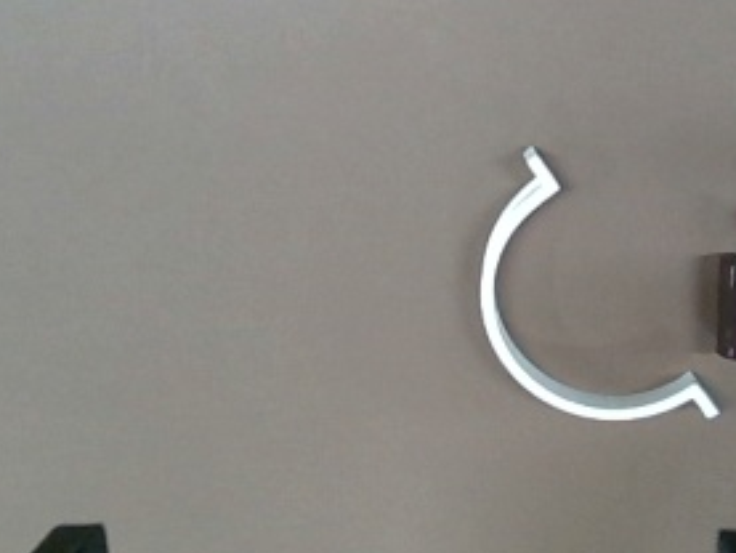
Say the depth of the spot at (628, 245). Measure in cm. 62.4 cm from the camera.
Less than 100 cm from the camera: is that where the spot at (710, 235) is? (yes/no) yes
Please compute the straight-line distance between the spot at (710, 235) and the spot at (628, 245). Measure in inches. The distance is about 2.0 in.
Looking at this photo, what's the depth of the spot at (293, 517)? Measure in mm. Roughly 705 mm.
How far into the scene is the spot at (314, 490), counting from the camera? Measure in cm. 69.8 cm.
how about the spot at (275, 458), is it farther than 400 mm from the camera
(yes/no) yes
